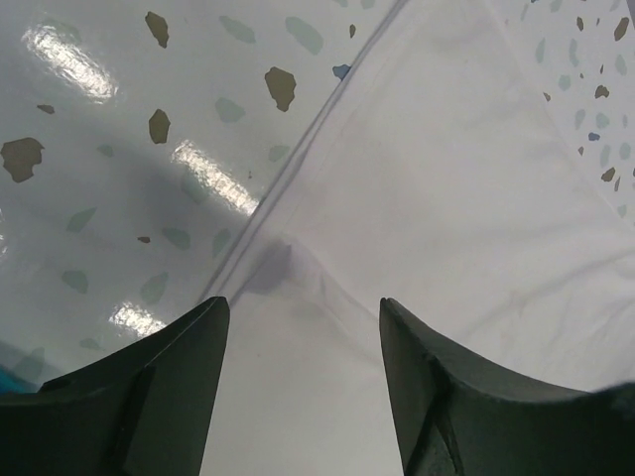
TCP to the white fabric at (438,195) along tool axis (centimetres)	10.3
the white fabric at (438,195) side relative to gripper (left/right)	right
